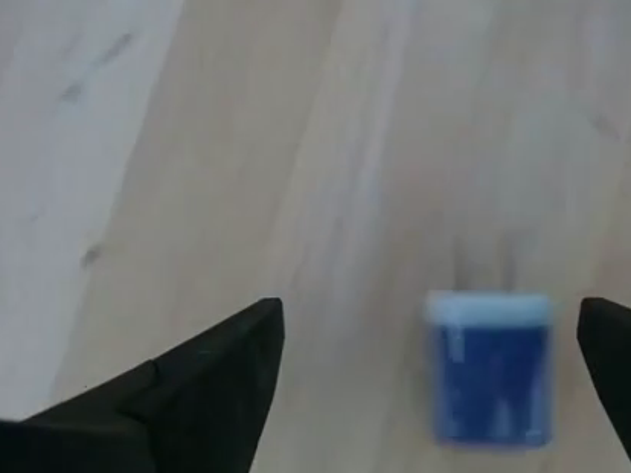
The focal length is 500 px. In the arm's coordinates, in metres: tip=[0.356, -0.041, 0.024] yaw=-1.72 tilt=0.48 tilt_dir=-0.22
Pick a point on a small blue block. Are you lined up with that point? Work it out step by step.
Small blue block: at (491, 371)
Going straight down, the gripper lands at: (416, 309)
Offset right in the image ≈ 0.014 m
Offset up in the image ≈ -0.013 m
Image right, in the arm's axes = (cos(yaw), sin(yaw)) = (cos(-1.72), sin(-1.72)) = (-0.149, -0.989)
Image up, in the arm's axes = (-sin(yaw), cos(yaw)) = (0.989, -0.149)
Move = offset right · image right + offset up · image up = 0.014 · (-0.149, -0.989) + (-0.013) · (0.989, -0.149) = (-0.015, -0.012) m
Goal = tip + move = (0.356, -0.041) + (-0.015, -0.012) = (0.341, -0.053) m
Distance to move = √((-0.015)² + (-0.012)²) = 0.019 m
Lined up (within 0.02 m)? 0.019 < 0.02, so yes
